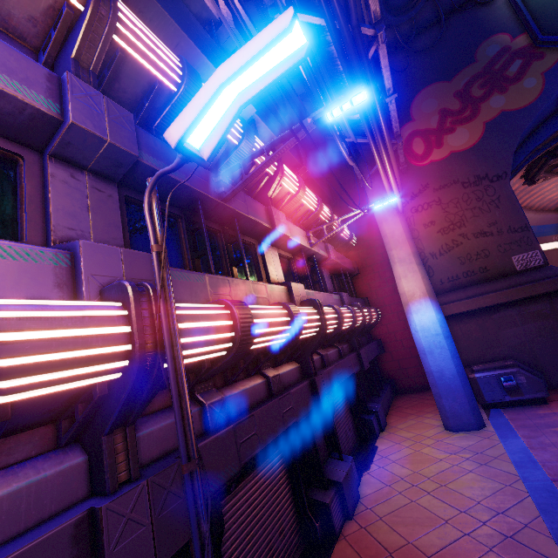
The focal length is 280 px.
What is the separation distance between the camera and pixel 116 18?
386 cm

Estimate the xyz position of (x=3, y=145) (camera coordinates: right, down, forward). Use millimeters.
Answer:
(-3120, -1513, 3154)

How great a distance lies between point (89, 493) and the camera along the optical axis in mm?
2631

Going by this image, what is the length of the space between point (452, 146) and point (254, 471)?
1548 cm

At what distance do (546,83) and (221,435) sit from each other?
58.8ft

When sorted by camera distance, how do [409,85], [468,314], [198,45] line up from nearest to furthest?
[198,45] → [468,314] → [409,85]

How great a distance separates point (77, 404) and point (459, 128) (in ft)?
55.9

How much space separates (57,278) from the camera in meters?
2.72

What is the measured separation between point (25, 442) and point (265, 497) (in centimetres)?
407

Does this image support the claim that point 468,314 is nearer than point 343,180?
Yes

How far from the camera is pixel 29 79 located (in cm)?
310

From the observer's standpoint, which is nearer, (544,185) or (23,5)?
(23,5)

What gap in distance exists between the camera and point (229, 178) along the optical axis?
24.3 feet

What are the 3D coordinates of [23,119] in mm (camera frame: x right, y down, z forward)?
(-2857, -1786, 3115)

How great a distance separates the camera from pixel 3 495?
7.11ft

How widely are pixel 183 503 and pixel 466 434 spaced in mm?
9182

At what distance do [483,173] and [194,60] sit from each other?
12.6m

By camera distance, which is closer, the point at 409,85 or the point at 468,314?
the point at 468,314

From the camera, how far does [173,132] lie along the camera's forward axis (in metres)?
2.34

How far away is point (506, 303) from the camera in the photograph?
1140cm

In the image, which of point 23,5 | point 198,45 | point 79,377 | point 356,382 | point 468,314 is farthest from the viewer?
point 468,314

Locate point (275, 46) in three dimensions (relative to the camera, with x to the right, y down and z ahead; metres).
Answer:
(-0.03, -1.74, 2.09)

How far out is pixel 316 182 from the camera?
15.0m
